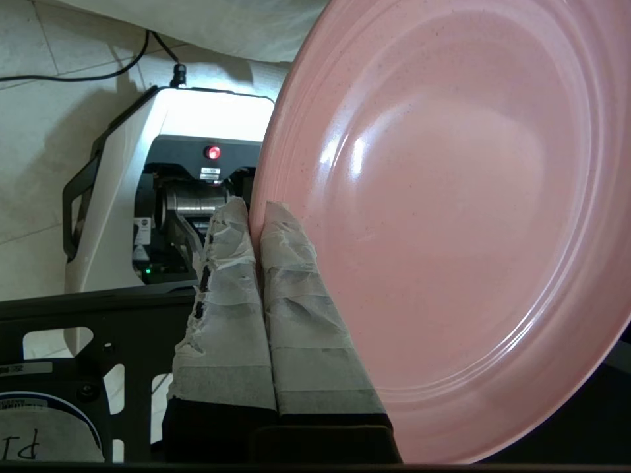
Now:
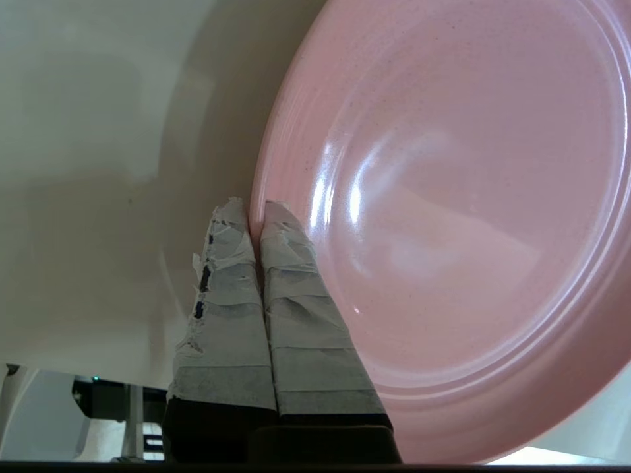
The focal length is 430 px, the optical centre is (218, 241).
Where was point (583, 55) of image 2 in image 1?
out of view
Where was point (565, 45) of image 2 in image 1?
out of view
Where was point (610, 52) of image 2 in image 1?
out of view
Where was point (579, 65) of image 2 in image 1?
out of view
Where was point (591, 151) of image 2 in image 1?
out of view
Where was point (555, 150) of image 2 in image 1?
out of view
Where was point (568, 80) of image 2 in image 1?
out of view
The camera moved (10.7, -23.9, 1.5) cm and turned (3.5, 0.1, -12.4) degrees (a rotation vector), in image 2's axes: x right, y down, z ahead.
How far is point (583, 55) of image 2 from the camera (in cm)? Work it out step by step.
In image 1: out of view, so can't triangulate
Depth ≈ 17.2 cm
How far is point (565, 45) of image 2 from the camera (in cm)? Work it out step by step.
In image 1: out of view, so can't triangulate
Depth ≈ 16.9 cm
